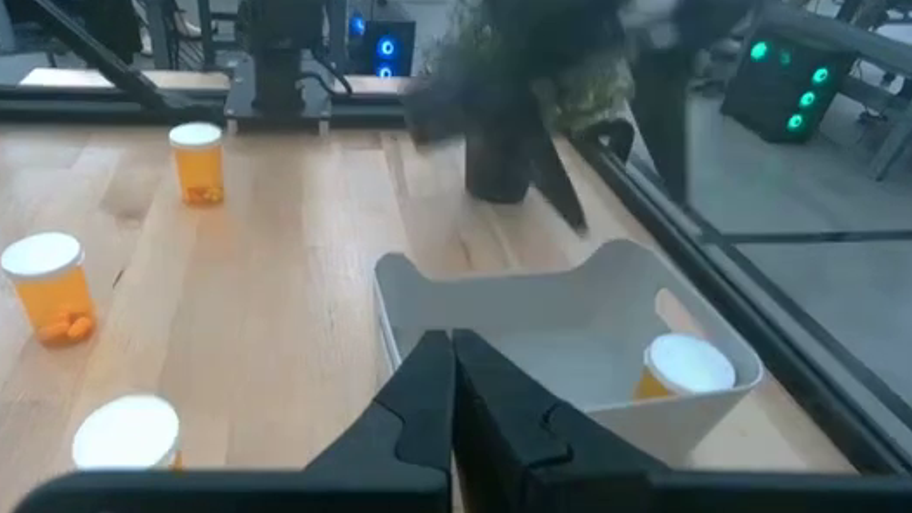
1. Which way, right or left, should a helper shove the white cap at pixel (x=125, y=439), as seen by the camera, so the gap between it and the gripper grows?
left
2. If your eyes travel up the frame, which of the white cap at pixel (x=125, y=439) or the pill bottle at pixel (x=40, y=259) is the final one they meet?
the pill bottle
